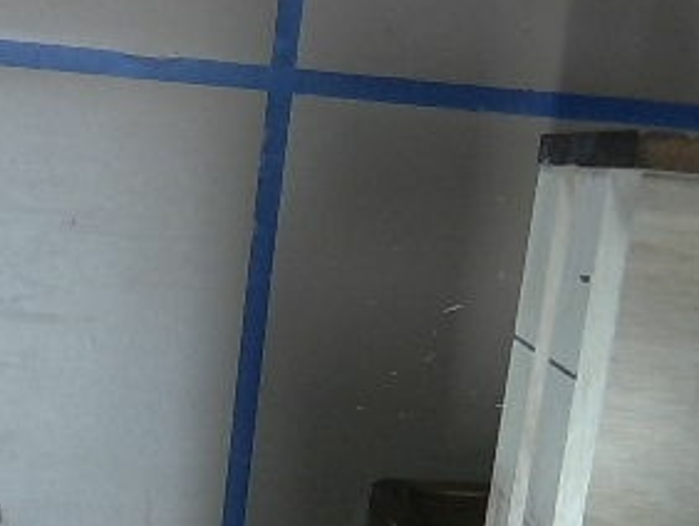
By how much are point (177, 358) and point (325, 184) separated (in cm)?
9.5

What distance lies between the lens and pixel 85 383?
1.565 ft

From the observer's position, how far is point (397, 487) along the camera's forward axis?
0.493m

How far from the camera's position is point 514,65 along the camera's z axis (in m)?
0.477

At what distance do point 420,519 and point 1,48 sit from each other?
0.248 meters

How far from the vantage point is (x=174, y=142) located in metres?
0.465

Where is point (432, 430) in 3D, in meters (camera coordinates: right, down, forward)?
(0.035, 0.072, 0.500)

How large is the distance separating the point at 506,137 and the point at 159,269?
150 mm

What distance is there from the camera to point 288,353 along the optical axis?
1.594 feet

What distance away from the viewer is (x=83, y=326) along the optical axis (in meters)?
0.473

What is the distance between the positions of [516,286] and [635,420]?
127mm

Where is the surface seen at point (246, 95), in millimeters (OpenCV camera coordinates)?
(-41, -66, 465)

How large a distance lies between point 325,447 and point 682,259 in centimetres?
18.6

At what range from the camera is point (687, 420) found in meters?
0.376

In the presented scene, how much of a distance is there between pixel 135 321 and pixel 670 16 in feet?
0.806

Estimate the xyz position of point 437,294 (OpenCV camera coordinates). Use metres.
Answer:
(0.036, 0.013, 0.490)

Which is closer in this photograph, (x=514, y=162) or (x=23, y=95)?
(x=23, y=95)

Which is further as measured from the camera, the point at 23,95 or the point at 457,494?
the point at 457,494

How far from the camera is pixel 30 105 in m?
0.455

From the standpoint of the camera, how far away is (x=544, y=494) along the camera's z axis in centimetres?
33.2
